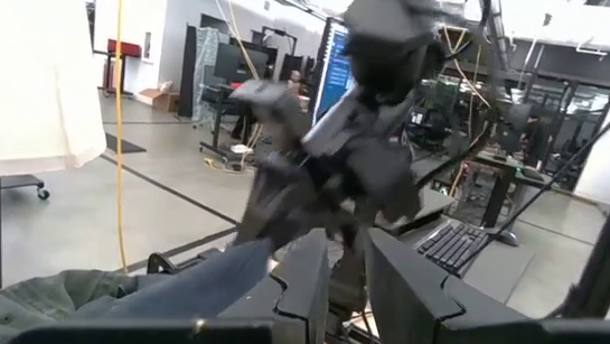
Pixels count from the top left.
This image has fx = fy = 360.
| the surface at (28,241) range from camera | 227.7 centimeters |
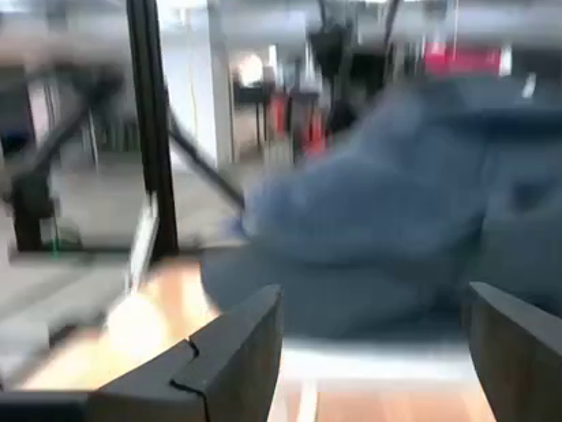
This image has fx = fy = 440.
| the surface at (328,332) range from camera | 22.0 centimeters |
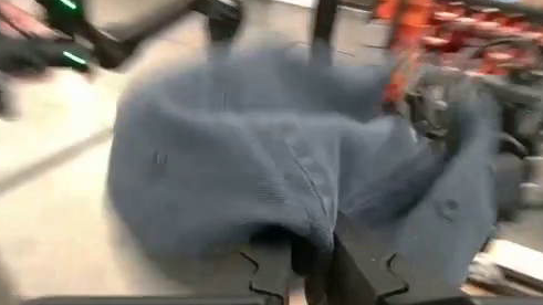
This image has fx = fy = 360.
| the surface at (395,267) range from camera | 6.7 centimeters |
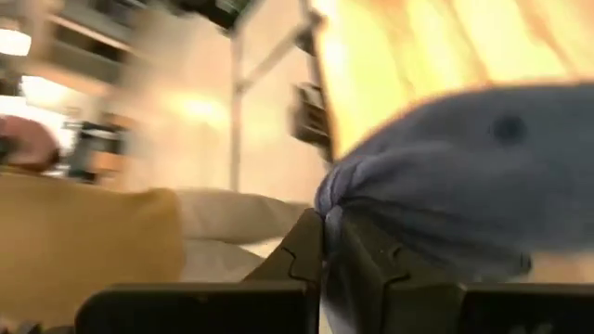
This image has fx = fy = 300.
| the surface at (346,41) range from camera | 41.8 centimeters |
